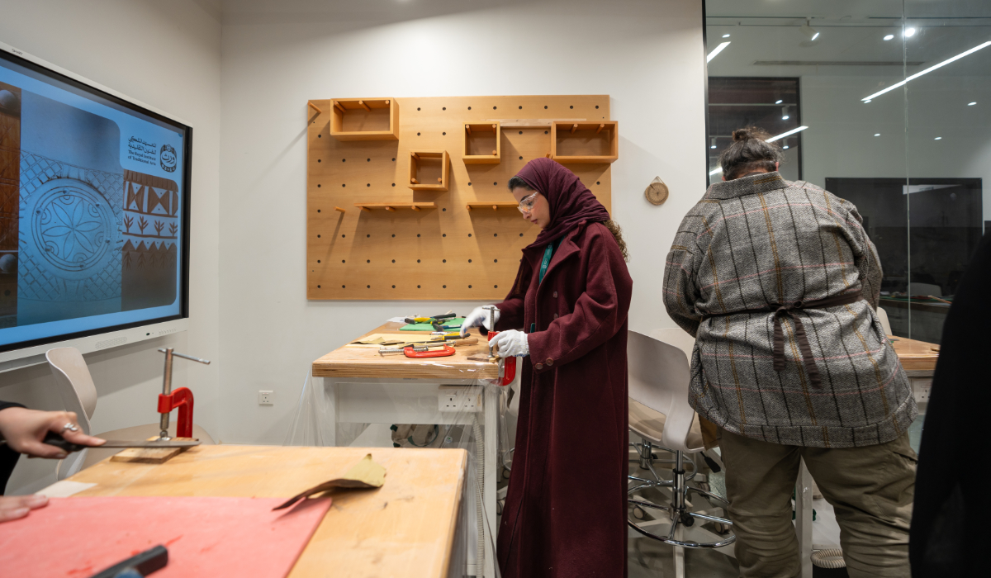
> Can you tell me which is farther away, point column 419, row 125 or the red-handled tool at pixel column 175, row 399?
point column 419, row 125
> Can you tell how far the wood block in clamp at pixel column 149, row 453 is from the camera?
0.92 m
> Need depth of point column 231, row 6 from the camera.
2.64 m
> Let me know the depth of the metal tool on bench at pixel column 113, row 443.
0.81 m
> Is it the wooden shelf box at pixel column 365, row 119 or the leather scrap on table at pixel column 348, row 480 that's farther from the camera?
the wooden shelf box
